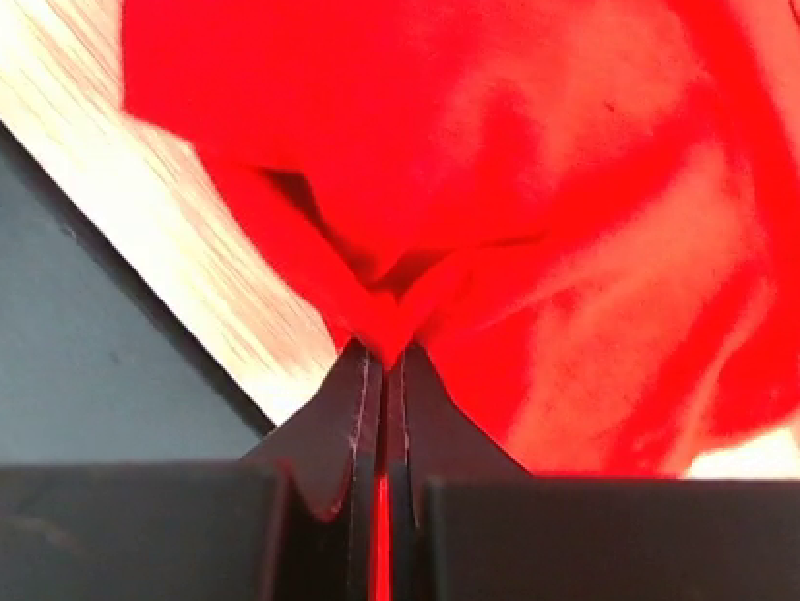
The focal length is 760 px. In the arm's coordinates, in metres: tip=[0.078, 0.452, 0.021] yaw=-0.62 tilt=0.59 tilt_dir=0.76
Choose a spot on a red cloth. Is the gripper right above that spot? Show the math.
Red cloth: at (618, 103)
Where the gripper would land: (384, 354)
Error right in the image ≈ 0.043 m
Error up in the image ≈ 0.049 m
Image right, in the arm's axes = (cos(yaw), sin(yaw)) = (cos(-0.62), sin(-0.62)) = (0.814, -0.581)
Image up, in the arm's axes = (-sin(yaw), cos(yaw)) = (0.581, 0.814)
Move = error right · image right + error up · image up = 0.043 · (0.814, -0.581) + 0.049 · (0.581, 0.814) = (0.063, 0.015) m
New position = tip + move = (0.078, 0.452) + (0.063, 0.015) = (0.141, 0.467) m
Distance to move = √(0.063² + 0.015²) = 0.065 m
Lined up (within 0.02 m)? 0.065 ≥ 0.02, so no
